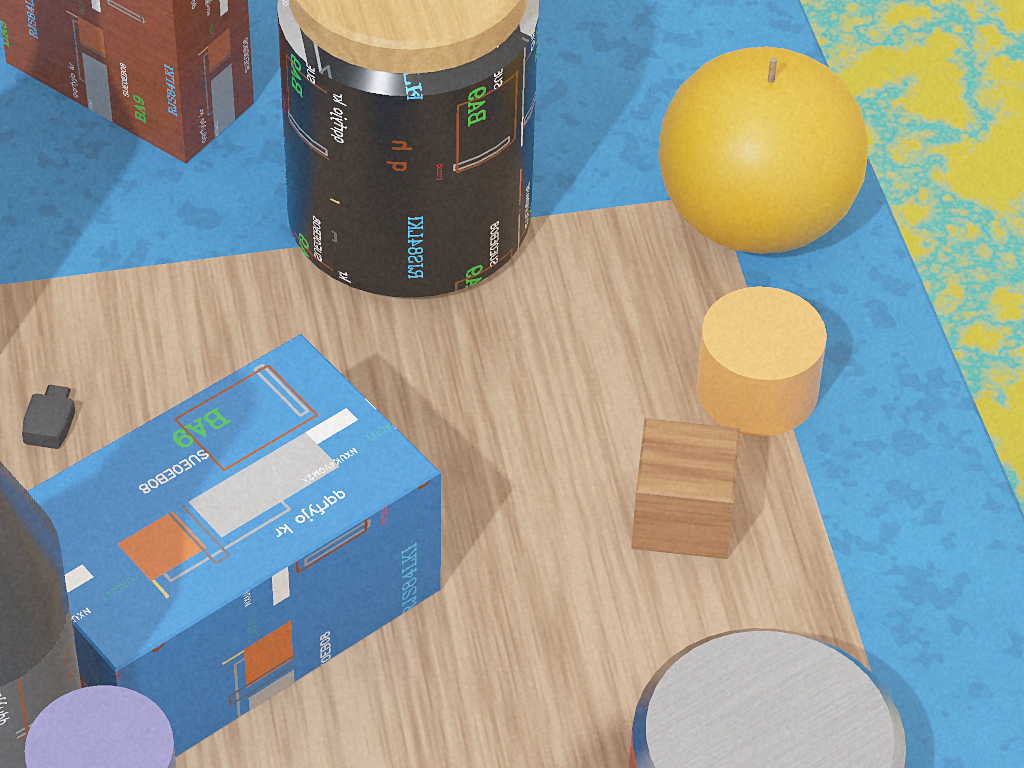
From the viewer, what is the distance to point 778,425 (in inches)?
43.15

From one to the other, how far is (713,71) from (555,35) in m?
0.120

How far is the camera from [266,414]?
1018mm

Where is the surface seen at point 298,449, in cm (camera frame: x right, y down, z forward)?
(-6.8, 2.1, 100.9)

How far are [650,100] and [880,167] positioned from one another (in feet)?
3.086

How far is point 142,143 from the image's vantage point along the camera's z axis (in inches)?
46.68

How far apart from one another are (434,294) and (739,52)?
139 millimetres

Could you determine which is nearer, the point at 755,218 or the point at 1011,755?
the point at 1011,755

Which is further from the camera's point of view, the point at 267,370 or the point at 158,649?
the point at 267,370

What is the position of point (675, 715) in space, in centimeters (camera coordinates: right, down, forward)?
(5.1, 10.3, 98.0)

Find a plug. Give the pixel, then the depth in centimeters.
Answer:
(48, 417), 108.8 centimeters

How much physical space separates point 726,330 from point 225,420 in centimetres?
18.5

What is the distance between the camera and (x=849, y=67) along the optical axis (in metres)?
2.188

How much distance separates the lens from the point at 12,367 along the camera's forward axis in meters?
1.112

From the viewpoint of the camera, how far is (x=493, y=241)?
1.125m

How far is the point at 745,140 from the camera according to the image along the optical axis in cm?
110.5

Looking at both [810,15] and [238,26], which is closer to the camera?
[238,26]

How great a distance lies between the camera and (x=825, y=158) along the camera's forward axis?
110.9cm
